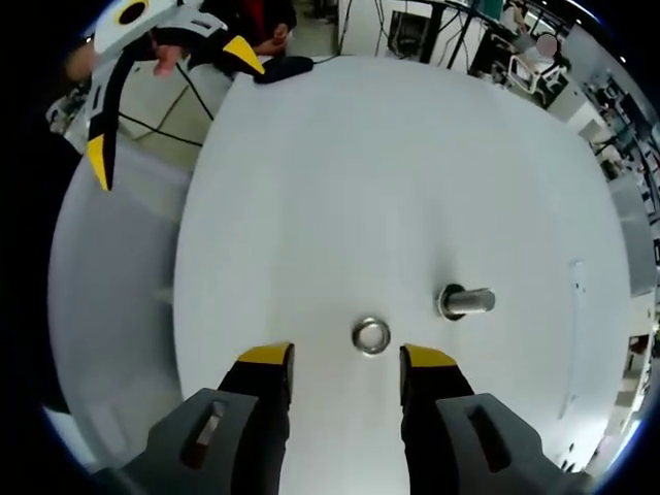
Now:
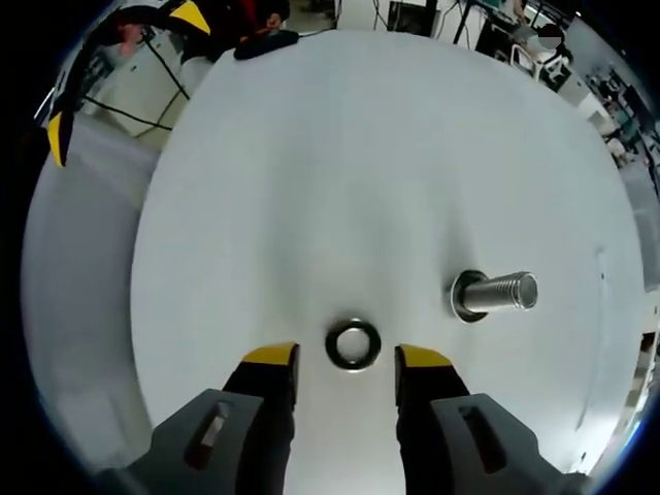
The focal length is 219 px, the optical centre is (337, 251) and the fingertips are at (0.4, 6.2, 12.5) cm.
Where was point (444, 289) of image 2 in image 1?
[434, 296]
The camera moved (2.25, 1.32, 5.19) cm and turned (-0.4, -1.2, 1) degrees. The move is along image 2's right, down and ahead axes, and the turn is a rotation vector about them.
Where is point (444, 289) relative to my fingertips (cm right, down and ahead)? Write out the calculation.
Same point in image 1: (434, 296)
Lens distortion: small
Without the rotation = (434, 296) rotated by (0.4, 1.2, -1) degrees = (440, 293)
Parallax in x = 440 - 444 = -4 px, too small to triangulate
Estimated depth: about 13.5 cm
Right of the camera: about 7.3 cm
Down from the camera: about 2.5 cm
From the fingertips = (right, down, depth) - fingertips = (7.3, 2.5, 13.5) - (0.4, 6.2, 12.5) = (6.9, -3.7, 1.0) cm
Would the fingertips close on that exact spot? no
